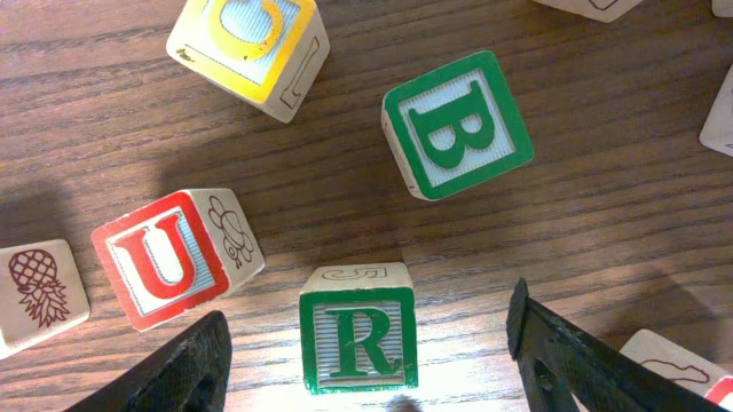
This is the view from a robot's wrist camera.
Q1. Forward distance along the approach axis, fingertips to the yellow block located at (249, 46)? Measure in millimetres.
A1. 29 millimetres in the pointing direction.

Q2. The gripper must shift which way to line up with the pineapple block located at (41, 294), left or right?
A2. Left, no doubt.

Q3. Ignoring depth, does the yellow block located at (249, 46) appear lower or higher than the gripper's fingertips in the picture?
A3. The yellow block located at (249, 46) is higher in the picture.

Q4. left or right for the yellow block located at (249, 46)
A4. It's left for the yellow block located at (249, 46).

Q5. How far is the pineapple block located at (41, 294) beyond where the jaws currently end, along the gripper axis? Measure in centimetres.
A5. 1.9 centimetres along the approach axis.

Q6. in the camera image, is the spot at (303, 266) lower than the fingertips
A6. No.

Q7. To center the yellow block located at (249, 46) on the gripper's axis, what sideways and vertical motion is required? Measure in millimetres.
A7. It's 29 millimetres to the left and 69 millimetres up.

